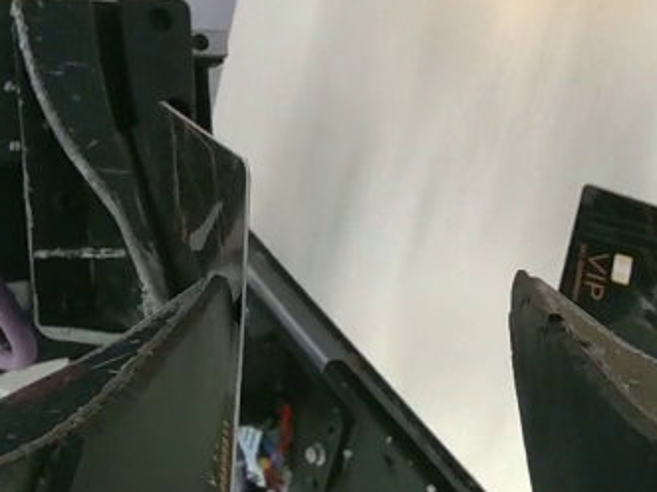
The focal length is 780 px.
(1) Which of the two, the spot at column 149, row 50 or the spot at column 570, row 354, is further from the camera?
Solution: the spot at column 149, row 50
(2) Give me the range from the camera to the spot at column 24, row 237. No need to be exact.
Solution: 25cm
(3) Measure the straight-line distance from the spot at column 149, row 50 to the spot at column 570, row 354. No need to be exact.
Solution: 17cm
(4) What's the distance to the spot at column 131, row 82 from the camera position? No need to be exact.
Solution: 23cm
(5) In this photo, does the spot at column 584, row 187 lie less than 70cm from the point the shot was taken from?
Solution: yes
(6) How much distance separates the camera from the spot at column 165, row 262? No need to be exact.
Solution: 18cm
